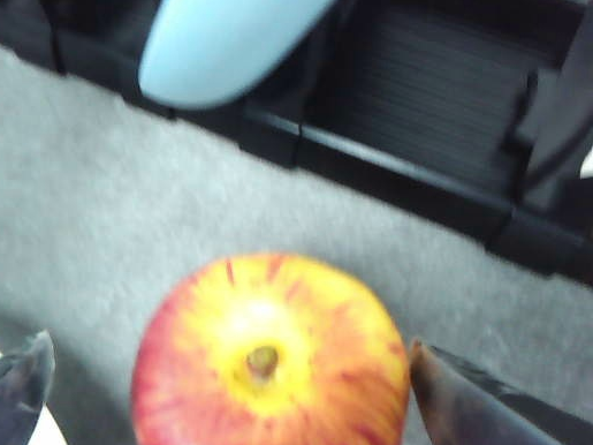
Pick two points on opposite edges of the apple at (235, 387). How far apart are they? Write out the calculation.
Actual span: about 6.2 cm
Opposite edges: (133, 381), (407, 399)
Apparent span = sqrt((407 - 133)^2 + (399 - 381)^2) = 275 px
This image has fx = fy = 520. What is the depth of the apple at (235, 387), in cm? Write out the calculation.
Distance from the camera = focal length * actual span / apparent span = 520 * 6.2 / 275 = 11.7 cm
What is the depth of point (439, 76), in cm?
21.7
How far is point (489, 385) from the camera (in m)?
0.107
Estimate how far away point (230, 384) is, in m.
0.113
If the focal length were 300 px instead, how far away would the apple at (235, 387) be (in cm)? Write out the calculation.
Distance from the camera = focal length * actual span / apparent span = 300 * 6.2 / 275 = 6.8 cm
